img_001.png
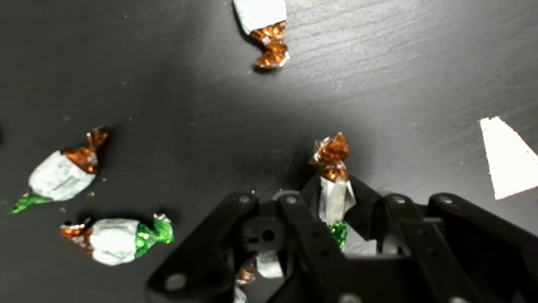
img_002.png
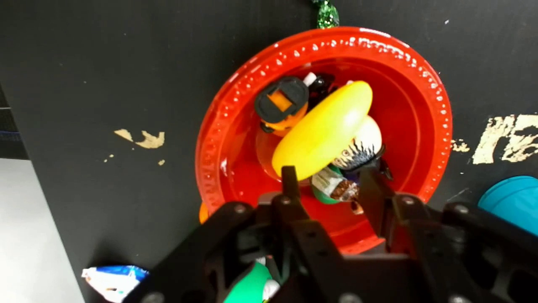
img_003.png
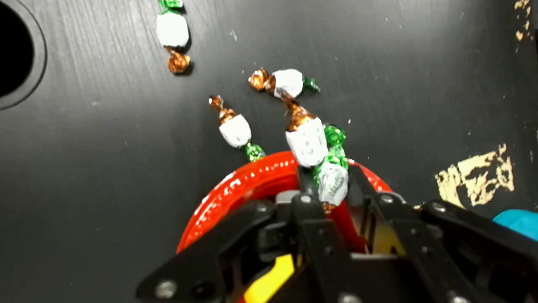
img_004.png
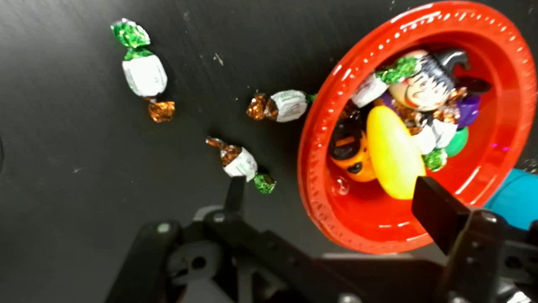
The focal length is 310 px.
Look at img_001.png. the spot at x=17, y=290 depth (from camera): 16.7 centimetres
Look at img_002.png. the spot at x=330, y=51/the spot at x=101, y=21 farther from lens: The spot at x=101, y=21
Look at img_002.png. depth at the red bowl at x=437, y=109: 19.4 centimetres
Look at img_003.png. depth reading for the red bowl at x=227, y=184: 20.0 centimetres
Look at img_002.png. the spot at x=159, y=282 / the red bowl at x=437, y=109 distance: 18.4 centimetres
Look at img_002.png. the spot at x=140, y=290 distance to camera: 8.1 centimetres
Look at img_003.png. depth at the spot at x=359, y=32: 25.2 centimetres
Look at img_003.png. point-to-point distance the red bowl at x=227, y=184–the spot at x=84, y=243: 13.9 centimetres
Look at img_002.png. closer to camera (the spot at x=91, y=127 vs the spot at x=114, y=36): The spot at x=114, y=36
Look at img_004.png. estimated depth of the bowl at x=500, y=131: 21.9 centimetres
